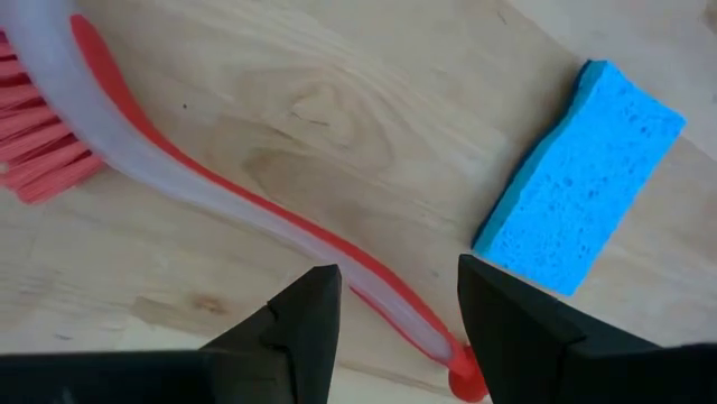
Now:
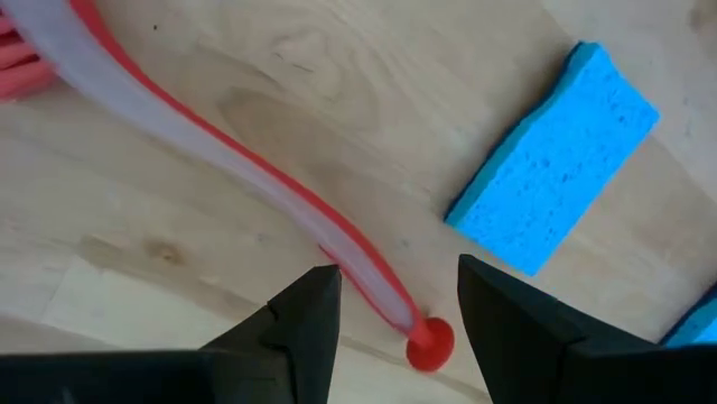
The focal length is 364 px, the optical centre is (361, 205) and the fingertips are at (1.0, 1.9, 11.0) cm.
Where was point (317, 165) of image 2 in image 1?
[338, 209]
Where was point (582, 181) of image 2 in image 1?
[609, 195]
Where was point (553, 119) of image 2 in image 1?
[571, 138]
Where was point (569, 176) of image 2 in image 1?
[595, 192]
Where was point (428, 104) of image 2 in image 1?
[441, 139]
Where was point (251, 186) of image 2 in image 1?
[281, 238]
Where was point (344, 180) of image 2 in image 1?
[365, 219]
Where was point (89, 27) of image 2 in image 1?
[127, 118]
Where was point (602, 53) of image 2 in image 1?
[612, 69]
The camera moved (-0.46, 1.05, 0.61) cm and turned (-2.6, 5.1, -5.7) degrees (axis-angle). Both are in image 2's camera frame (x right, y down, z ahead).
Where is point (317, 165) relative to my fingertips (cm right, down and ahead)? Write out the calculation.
In image 1: (338, 209)
Lens distortion: small
Without the rotation = (338, 209) rotated by (2.6, -5.1, 5.7) degrees = (306, 189)
Disparity in y = 189 − 165 = 24 px
Pixels from centre = 189 − 205 = -16 px
Depth = (focal length × move down − pixels from centre × move ahead) / disparity = (364 × 1.05 − (-16) × 0.61) / 24 = (382.2 − (-9.76)) / 24 = 391.96 / 24 = 16.3 cm
Right of the camera = (x − centre x) × depth / focal length = (317 − 361) × 16.3 / 364 = -2.0 cm
Down from the camera = (y − centre y) × depth / focal length = (165 − 205) × 16.3 / 364 = -1.8 cm
Offset = (right, down, depth) − fingertips = (-2.0, -1.8, 16.3) − (1.0, 1.9, 11.0) = (-3.0, -3.7, 5.3) cm
Between the fingers? no
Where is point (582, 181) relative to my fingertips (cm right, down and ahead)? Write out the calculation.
In image 1: (609, 195)
Lens distortion: small
Without the rotation = (609, 195) rotated by (2.6, -5.1, 5.7) degrees = (565, 201)
Disparity in y = 201 − 181 = 20 px
Pixels from centre = 201 − 205 = -4 px
Depth = (focal length × move down − pixels from centre × move ahead) / disparity = (364 × 1.05 − (-4) × 0.61) / 20 = (382.2 − (-2.44)) / 20 = 384.64 / 20 = 19.2 cm
Right of the camera = (x − centre x) × depth / focal length = (582 − 361) × 19.2 / 364 = 11.7 cm
Down from the camera = (y − centre y) × depth / focal length = (181 − 205) × 19.2 / 364 = -1.3 cm
Offset = (right, down, depth) − fingertips = (11.7, -1.3, 19.2) − (1.0, 1.9, 11.0) = (10.7, -3.2, 8.2) cm
Between the fingers? no
